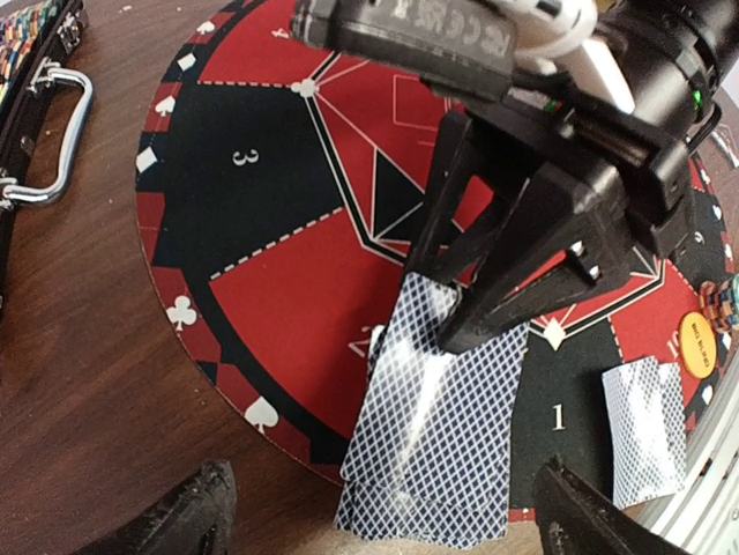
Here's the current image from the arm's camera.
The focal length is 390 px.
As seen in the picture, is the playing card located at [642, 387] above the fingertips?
Yes.
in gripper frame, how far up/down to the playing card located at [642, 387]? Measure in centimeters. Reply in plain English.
The gripper's vertical error to the playing card located at [642, 387], expressed in its own frame, is 4.9 cm down.
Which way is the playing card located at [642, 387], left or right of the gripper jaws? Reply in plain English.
The playing card located at [642, 387] is positioned to the gripper's right.
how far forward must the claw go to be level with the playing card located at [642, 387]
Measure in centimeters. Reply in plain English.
Moving straight along its axis, the tool tip reaches the level of the playing card located at [642, 387] after 9.1 cm.
